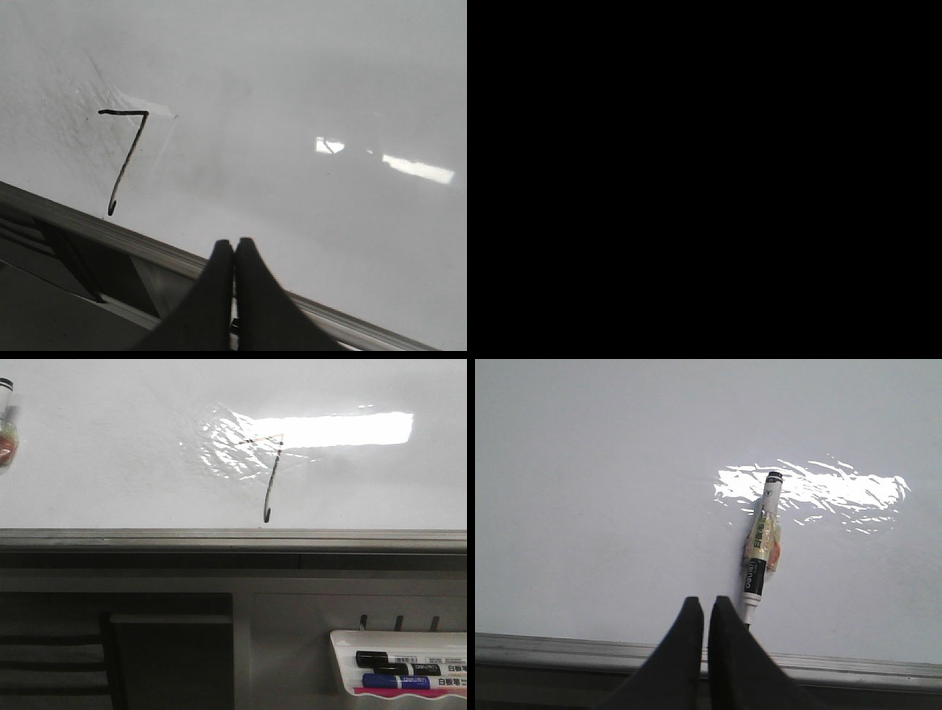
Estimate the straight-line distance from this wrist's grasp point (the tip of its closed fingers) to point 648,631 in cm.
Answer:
18.4

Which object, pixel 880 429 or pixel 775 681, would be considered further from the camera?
pixel 880 429

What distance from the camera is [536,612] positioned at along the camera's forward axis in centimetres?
28.1

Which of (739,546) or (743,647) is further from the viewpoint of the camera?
(739,546)

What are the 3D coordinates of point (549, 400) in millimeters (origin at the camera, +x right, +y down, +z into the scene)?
(-155, -115, 353)

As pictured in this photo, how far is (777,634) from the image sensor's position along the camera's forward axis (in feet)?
0.970

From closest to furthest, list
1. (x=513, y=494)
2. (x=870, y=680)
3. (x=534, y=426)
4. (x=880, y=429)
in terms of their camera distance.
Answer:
1. (x=870, y=680)
2. (x=513, y=494)
3. (x=534, y=426)
4. (x=880, y=429)

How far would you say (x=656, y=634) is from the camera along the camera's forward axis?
0.285 m

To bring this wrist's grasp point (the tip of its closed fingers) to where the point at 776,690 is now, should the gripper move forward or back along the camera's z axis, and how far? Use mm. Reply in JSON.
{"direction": "back", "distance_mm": 49}

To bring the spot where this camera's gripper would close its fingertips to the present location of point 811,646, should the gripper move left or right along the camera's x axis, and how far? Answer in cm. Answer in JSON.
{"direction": "right", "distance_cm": 8.3}

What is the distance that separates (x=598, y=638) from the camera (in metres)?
0.279

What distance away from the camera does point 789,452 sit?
1.193 ft

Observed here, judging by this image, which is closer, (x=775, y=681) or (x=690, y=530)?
(x=775, y=681)

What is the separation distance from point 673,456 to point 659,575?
0.117m

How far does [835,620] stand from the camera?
305 millimetres

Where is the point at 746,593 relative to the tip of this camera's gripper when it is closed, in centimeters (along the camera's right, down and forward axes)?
(3.0, 2.5, 16.9)

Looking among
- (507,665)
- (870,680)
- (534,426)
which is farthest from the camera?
(534,426)

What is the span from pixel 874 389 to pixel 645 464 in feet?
0.869

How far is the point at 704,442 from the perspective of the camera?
14.08 inches

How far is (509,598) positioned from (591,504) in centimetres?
9.8

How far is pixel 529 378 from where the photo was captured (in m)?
0.358

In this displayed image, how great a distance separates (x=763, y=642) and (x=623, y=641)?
11.2cm

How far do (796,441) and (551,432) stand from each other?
24.0 centimetres

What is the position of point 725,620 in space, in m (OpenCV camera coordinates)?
(0.004, 0.026, 0.095)

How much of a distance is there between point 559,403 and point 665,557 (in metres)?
0.187

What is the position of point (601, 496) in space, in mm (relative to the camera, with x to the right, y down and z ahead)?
(-97, -21, 324)

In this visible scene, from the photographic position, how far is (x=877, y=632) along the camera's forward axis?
0.305 metres
